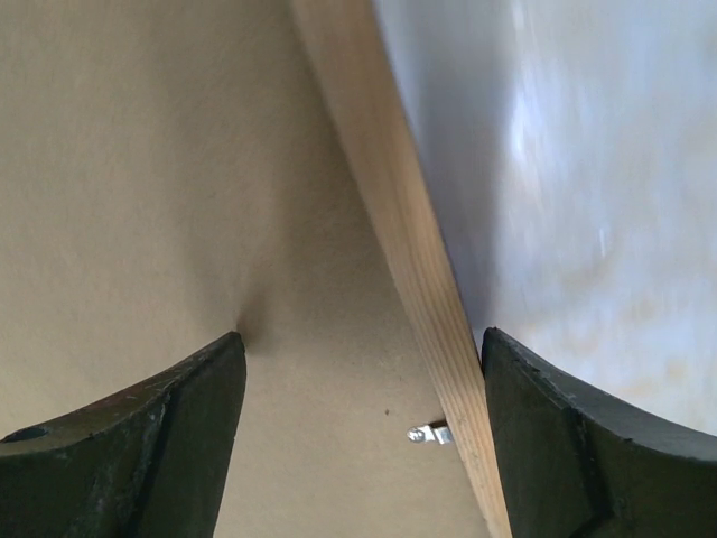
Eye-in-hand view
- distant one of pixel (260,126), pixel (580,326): pixel (580,326)
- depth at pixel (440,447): 17 centimetres
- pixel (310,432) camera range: 18 centimetres
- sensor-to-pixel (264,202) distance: 13 centimetres
